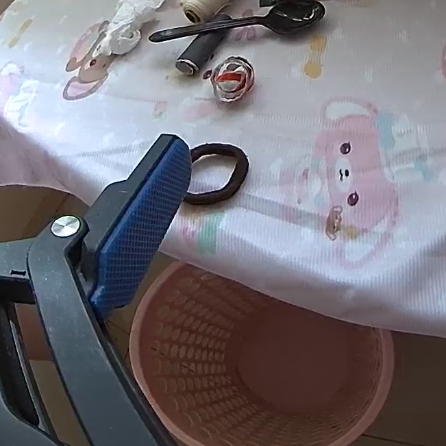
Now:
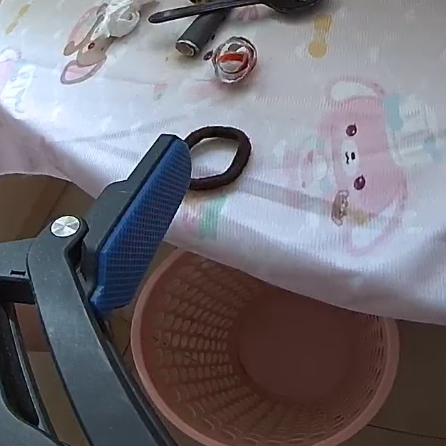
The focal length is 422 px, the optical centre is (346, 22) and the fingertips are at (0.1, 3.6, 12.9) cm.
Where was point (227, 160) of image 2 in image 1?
[225, 176]
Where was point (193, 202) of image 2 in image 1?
[193, 216]
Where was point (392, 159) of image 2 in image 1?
[384, 176]
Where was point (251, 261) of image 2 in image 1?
[249, 273]
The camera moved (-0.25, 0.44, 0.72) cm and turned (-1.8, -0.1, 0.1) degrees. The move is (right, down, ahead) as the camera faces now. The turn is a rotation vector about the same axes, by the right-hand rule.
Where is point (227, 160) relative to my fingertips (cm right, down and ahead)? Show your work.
In image 1: (225, 176)
Lens distortion: too large to triangulate
Estimated depth ≈ 19.6 cm
Right of the camera ≈ -5.9 cm
Down from the camera ≈ 6.8 cm
From the fingertips = (right, down, depth) - fingertips = (-5.9, 6.8, 19.6) - (0.1, 3.6, 12.9) = (-6.0, 3.2, 6.7) cm
Between the fingers? no
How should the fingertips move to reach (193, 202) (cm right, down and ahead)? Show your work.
In image 1: (193, 216)
Lens distortion: too large to triangulate
Estimated depth ≈ 17.9 cm
Right of the camera ≈ -7.3 cm
Down from the camera ≈ 8.6 cm
From the fingertips = (right, down, depth) - fingertips = (-7.3, 8.6, 17.9) - (0.1, 3.6, 12.9) = (-7.4, 5.0, 5.0) cm
Between the fingers? no
